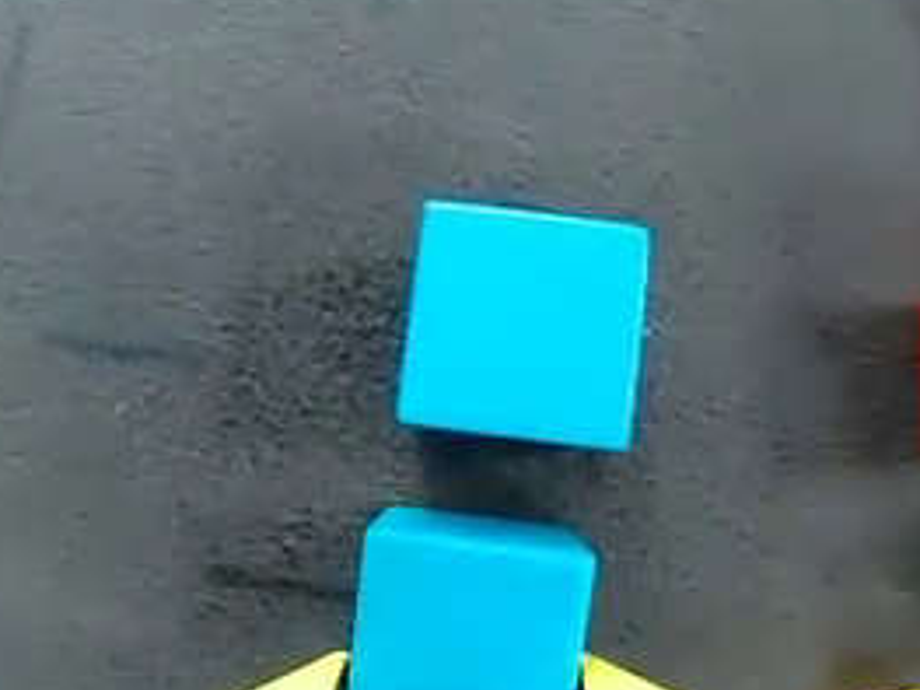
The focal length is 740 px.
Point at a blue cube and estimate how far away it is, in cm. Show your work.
Position in the image: (473, 632)
Edge pixels: (355, 625), (581, 655)
Span in the image = sqrt((581 - 355)^2 + (655 - 625)^2) = 228 px
Physical span: about 3.0 cm
Distance = focal length * physical span / span in the image = 740 * 3.0 / 228 = 9.7 cm
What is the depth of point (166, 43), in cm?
13.4
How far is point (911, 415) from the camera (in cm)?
12.1
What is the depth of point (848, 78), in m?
0.126
